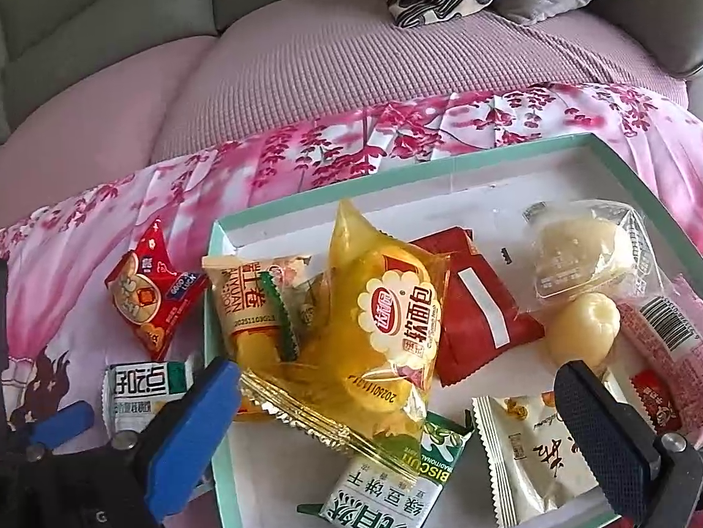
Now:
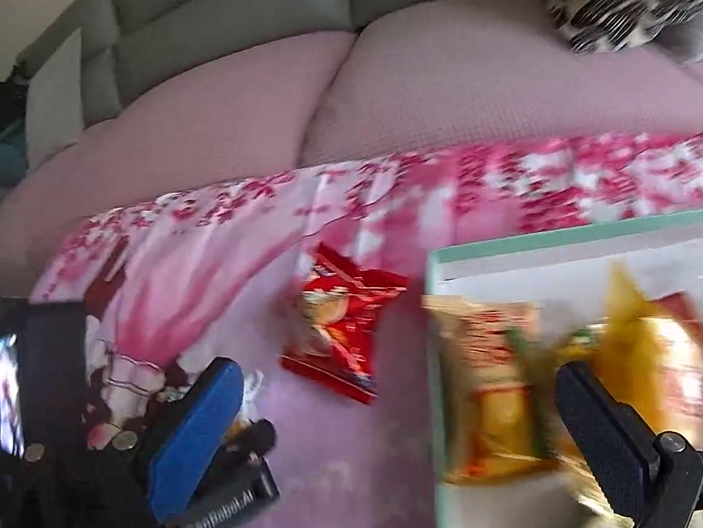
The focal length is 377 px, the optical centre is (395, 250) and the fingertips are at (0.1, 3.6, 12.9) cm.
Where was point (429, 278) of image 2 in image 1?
[210, 243]
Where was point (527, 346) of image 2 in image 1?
[278, 291]
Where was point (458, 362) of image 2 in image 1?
[221, 310]
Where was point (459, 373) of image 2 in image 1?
[223, 320]
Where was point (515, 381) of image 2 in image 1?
[263, 321]
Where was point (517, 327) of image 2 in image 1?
[270, 273]
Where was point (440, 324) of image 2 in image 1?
[211, 280]
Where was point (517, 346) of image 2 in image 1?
[266, 290]
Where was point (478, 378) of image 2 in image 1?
[232, 322]
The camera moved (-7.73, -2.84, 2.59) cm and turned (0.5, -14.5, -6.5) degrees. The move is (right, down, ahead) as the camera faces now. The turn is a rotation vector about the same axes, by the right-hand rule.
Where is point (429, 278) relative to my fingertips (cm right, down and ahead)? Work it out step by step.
Same point in image 1: (210, 243)
Lens distortion: too large to triangulate
Estimated depth ≈ 21.5 cm
Right of the camera = (x - centre x) · depth / focal length = (429 - 395) · 21.5 / 377 = 1.9 cm
Down from the camera = (y - centre y) · depth / focal length = (278 - 250) · 21.5 / 377 = 1.6 cm
Offset = (right, down, depth) - fingertips = (1.9, 1.6, 21.5) - (0.1, 3.6, 12.9) = (1.8, -2.0, 8.6) cm
Is that point where the fingertips would close? no
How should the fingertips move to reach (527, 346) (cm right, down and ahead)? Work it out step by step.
Same point in image 1: (278, 291)
Lens distortion: too large to triangulate
Estimated depth ≈ 16.9 cm
Right of the camera ≈ 6.3 cm
Down from the camera ≈ 4.6 cm
Offset = (right, down, depth) - fingertips = (6.3, 4.6, 16.9) - (0.1, 3.6, 12.9) = (6.2, 1.0, 4.0) cm
Is that point where the fingertips would close? no
